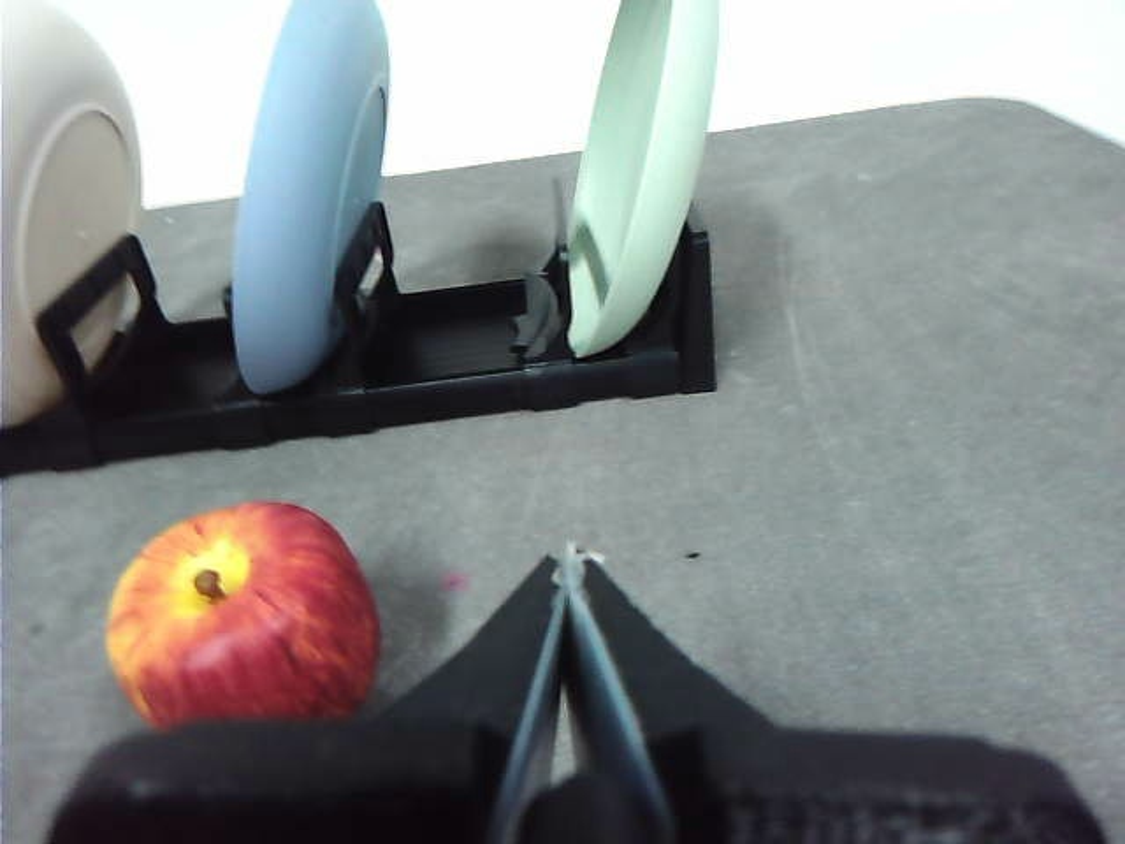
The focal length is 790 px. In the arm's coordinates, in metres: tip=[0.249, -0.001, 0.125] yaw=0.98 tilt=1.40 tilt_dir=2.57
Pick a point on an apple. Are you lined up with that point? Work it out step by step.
Apple: at (241, 612)
Where the gripper would land if it went straight down: below the picture
Error right in the picture ≈ -0.097 m
Error up in the picture ≈ 0.054 m
Picture right, in the arm's axes = (cos(yaw), sin(yaw)) = (cos(0.98), sin(0.98)) = (0.557, 0.830)
Picture up, in the arm's axes = (-sin(yaw), cos(yaw)) = (-0.830, 0.557)
Move = error right * picture right + error up * picture up = -0.097 * (0.557, 0.830) + 0.054 * (-0.830, 0.557) = (-0.099, -0.050) m
New position = tip + move = (0.249, -0.001) + (-0.099, -0.050) = (0.150, -0.051) m
Distance to move = sqrt((-0.099)^2 + (-0.050)^2) = 0.111 m
Lined up (within 0.02 m)? 0.111 >= 0.02, so no
